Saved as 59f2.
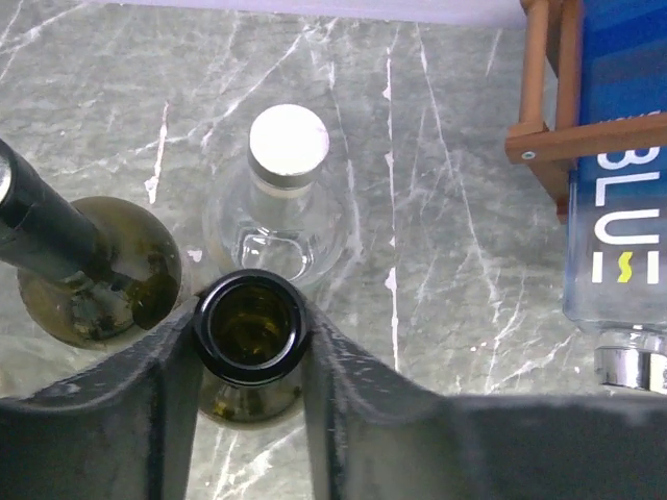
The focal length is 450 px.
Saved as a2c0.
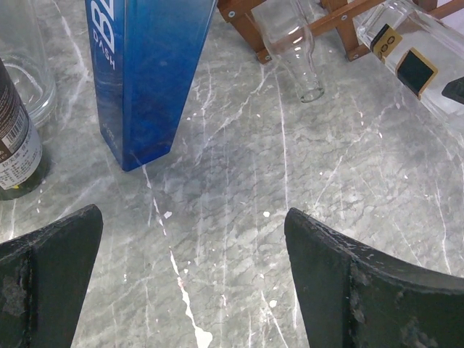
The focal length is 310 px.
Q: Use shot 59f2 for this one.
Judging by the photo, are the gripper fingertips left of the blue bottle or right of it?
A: Left.
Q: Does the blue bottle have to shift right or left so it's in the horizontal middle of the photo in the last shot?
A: Right.
